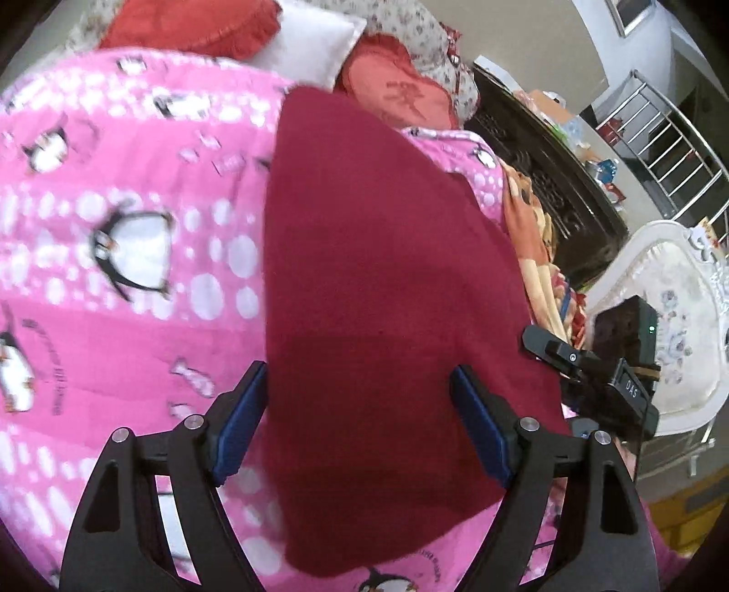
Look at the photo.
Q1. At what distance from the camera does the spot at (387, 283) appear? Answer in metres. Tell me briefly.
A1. 0.128 metres, roughly.

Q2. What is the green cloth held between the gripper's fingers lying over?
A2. The cloth is dark red, not green; it's over the pink bedding.

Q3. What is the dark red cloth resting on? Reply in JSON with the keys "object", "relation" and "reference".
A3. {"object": "dark red cloth", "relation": "on", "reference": "pink patterned bedding"}

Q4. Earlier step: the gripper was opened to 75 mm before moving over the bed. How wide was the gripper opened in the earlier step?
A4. The gripper was opened to 75 mm.

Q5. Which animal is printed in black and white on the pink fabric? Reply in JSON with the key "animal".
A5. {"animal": "penguin"}

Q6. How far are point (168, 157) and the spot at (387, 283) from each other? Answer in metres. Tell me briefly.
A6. That's roughly 0.141 metres.

